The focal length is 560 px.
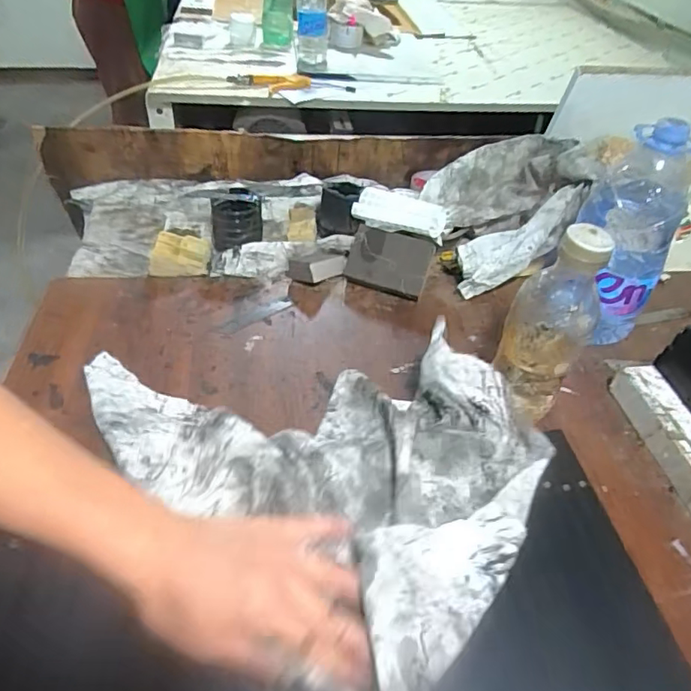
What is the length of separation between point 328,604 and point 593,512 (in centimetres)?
22.6

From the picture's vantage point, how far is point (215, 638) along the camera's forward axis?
0.336m

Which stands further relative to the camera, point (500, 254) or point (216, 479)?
point (500, 254)

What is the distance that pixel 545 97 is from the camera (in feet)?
4.184

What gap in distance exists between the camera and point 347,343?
0.638 metres

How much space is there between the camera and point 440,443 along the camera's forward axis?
0.484 metres

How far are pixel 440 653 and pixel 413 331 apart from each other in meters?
0.372

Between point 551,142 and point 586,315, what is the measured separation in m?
0.387

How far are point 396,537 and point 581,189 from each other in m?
0.475

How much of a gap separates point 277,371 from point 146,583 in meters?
0.288

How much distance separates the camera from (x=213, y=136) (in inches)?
32.06

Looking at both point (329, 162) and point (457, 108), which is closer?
point (329, 162)

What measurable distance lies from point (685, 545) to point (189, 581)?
404mm

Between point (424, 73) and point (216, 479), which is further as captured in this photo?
point (424, 73)

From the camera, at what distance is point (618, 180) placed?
564 mm

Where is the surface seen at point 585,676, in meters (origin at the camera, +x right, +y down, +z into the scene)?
(0.159, 0.218, 0.373)

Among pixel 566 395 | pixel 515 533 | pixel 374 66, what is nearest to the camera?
pixel 515 533

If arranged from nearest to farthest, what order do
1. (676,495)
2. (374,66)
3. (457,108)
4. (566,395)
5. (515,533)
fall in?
1. (515,533)
2. (676,495)
3. (566,395)
4. (457,108)
5. (374,66)

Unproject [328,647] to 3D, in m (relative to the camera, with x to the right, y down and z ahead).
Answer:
(-0.010, 0.183, 0.351)

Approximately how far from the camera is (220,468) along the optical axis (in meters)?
0.433

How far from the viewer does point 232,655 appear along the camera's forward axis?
1.104ft

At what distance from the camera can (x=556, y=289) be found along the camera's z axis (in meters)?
0.452

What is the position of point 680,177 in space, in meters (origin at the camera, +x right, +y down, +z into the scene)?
(0.329, -0.165, 0.527)
